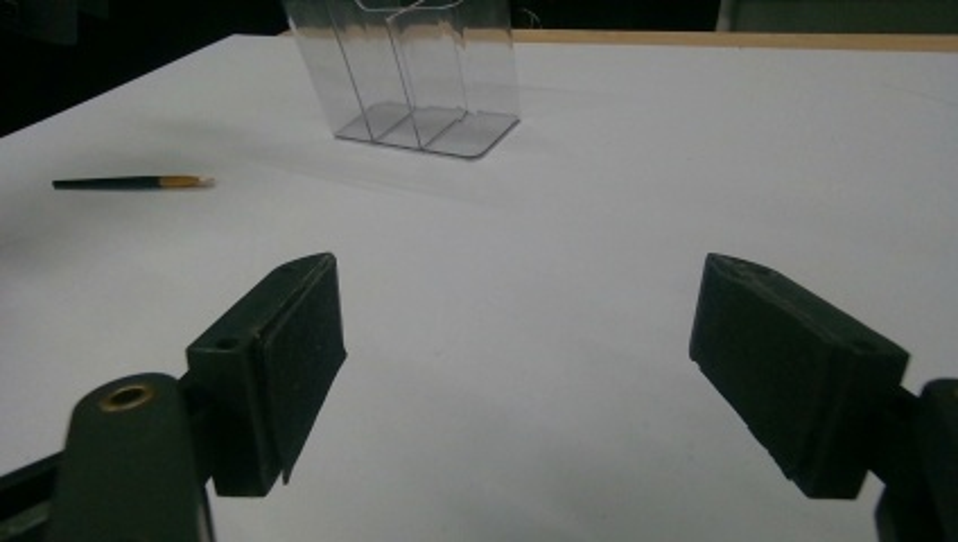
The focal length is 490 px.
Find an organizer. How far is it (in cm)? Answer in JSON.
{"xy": [410, 62], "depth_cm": 26.8}
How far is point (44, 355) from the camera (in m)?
0.225
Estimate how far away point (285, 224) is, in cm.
27.6
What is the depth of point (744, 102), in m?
0.295
